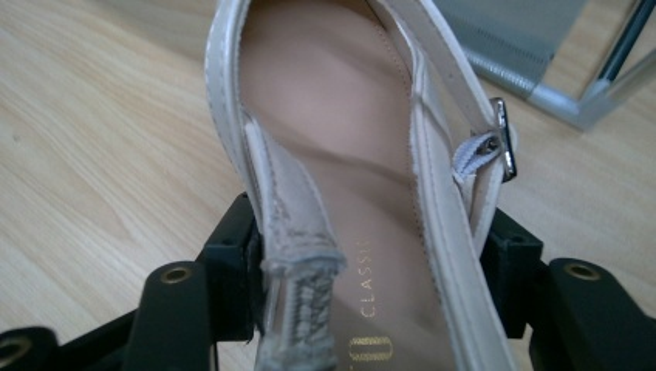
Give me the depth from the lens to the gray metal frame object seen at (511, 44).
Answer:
7.8 inches.
